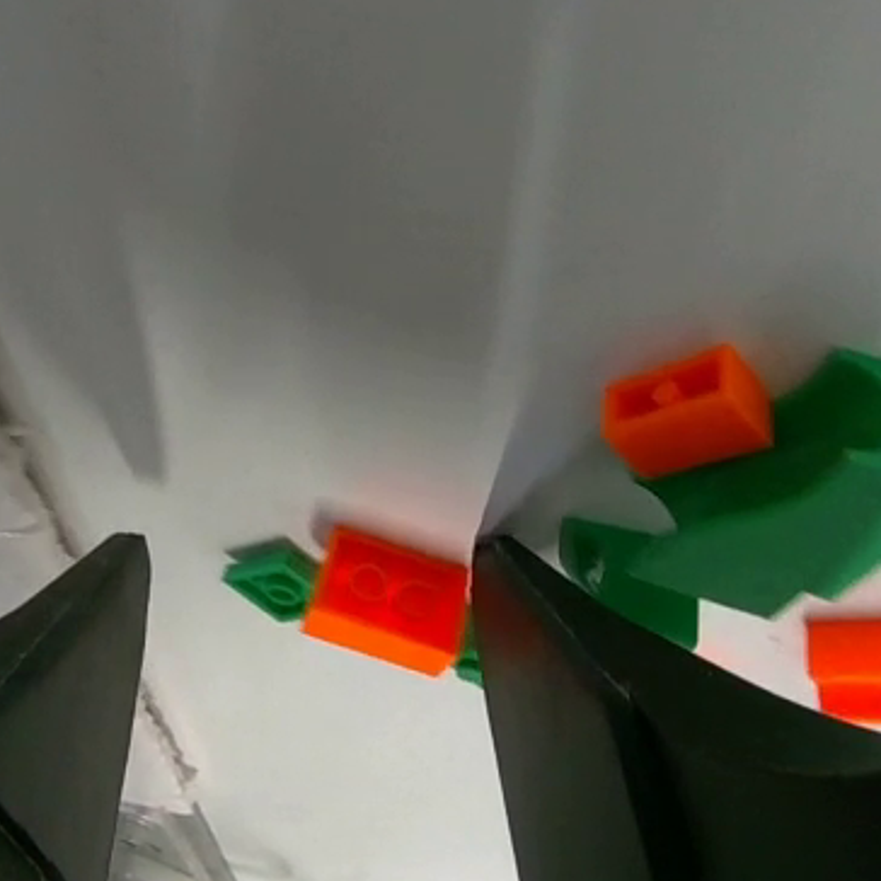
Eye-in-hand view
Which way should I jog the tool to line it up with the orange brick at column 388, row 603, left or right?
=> right
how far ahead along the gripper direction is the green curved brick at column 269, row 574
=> 0.6 centimetres
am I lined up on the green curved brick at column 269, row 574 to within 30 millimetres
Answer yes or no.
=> yes
